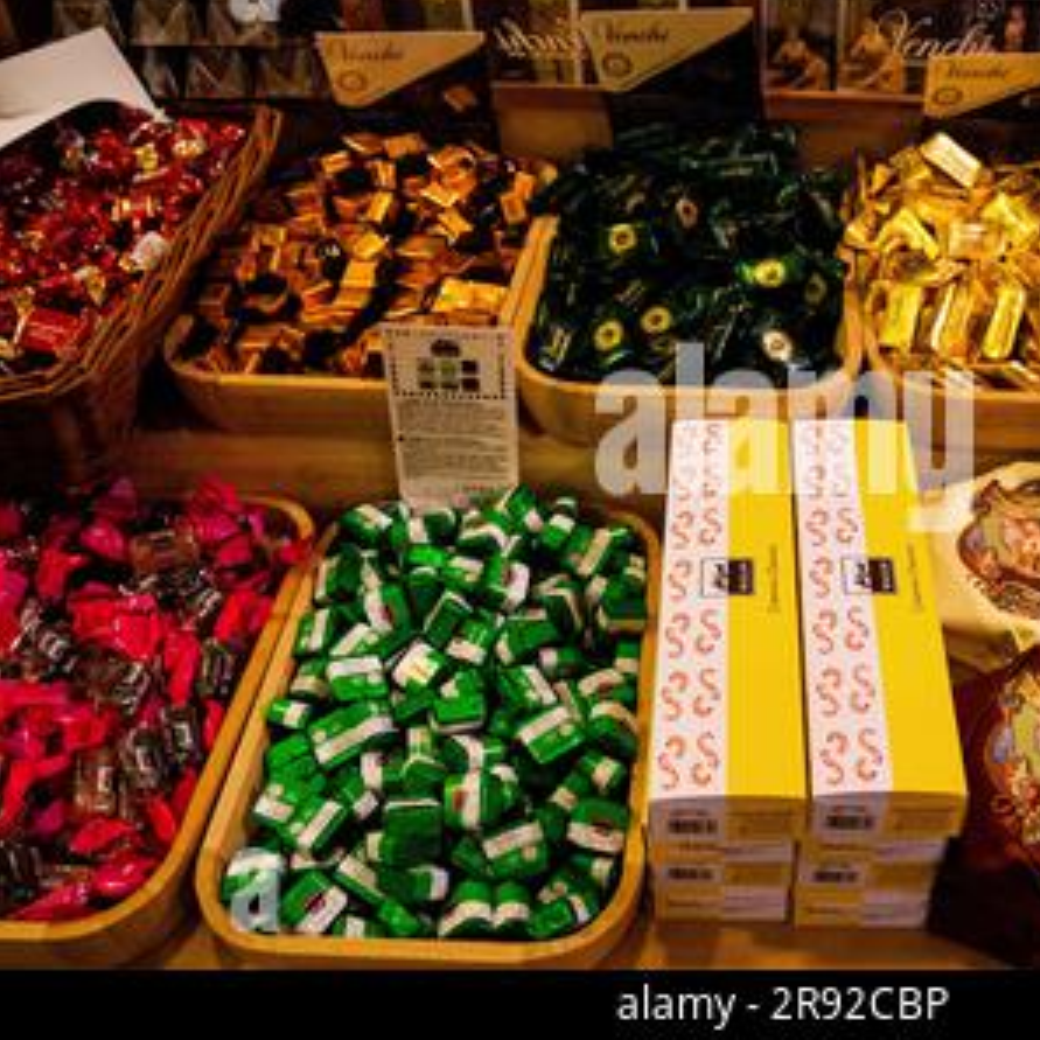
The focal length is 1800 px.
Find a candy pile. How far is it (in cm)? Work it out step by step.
Position in the image: (453, 730)
Opposite edges: (355, 936), (562, 498)
Span in pixels = √((562 - 355)² + (936 - 498)²) = 484 px
True span ≈ 29.9 cm
Depth = focal length × true span / span in pixels = 1800 × 29.9 / 484 = 111.2 cm
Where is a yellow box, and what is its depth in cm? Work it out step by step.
Position in the image: (873, 642)
Opposite edges: (845, 421), (894, 838)
Span in pixels = √((894 - 845)² + (838 - 421)²) = 420 px
True span ≈ 24.1 cm
Depth = focal length × true span / span in pixels = 1800 × 24.1 / 420 = 103.3 cm
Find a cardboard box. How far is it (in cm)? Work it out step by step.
Position in the image: (726, 642)
Opposite edges: (726, 842), (730, 421)
Span in pixels = √((730 - 726)² + (842 - 421)²) = 421 px
True span ≈ 24.0 cm
Depth = focal length × true span / span in pixels = 1800 × 24.0 / 421 = 102.6 cm
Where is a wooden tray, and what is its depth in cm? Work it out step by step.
Position in the image: (414, 947)
Opposite edges: (197, 891), (646, 779)
Span in pixels = √((646 - 197)² + (891 - 779)²) = 463 px
True span ≈ 26.4 cm
Depth = focal length × true span / span in pixels = 1800 × 26.4 / 463 = 102.6 cm
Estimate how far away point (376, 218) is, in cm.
130.3
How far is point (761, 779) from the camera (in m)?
0.964
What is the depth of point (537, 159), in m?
1.397
